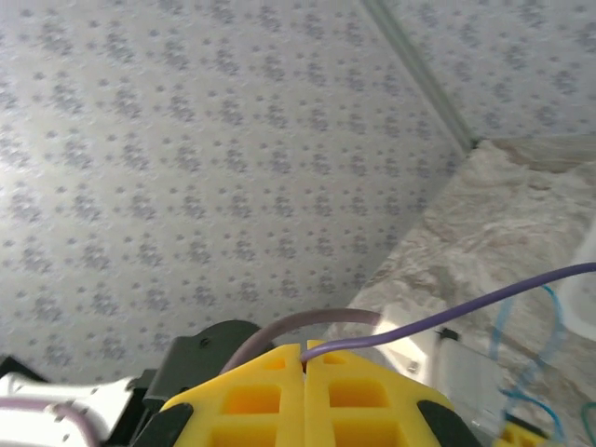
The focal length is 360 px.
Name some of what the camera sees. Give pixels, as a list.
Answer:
- thin purple cable (448, 318)

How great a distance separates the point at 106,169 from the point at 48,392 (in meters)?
0.397

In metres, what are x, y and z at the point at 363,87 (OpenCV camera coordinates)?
(0.133, -0.282, 0.748)

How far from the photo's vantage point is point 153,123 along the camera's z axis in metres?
0.618

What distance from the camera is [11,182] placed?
559 millimetres

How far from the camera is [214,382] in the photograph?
7.2cm

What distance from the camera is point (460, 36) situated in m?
0.651

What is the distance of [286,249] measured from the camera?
2.454 ft

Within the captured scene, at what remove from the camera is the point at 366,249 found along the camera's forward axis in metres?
0.821

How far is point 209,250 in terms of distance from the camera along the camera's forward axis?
2.263 ft

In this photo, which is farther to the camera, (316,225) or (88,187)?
(316,225)

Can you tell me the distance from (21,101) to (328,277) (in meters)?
0.624

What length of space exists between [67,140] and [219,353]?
54.8 cm

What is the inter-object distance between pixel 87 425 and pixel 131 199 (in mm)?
435

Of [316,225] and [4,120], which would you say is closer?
[4,120]

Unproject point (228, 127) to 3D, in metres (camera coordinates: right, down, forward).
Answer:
(-0.129, -0.177, 0.664)

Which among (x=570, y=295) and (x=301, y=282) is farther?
(x=301, y=282)

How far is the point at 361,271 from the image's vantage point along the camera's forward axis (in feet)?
2.710
